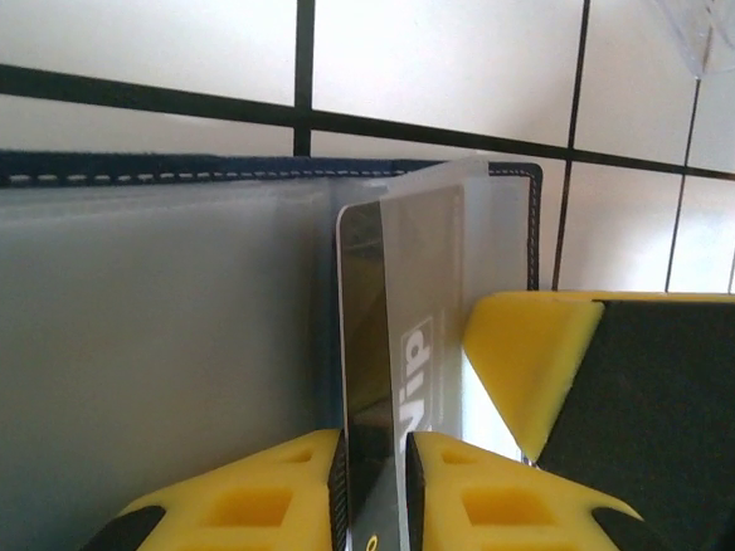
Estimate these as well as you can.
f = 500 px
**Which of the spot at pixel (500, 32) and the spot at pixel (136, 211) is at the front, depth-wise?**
spot at pixel (136, 211)

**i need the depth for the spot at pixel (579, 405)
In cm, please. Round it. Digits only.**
10

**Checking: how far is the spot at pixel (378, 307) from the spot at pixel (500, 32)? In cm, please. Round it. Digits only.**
8

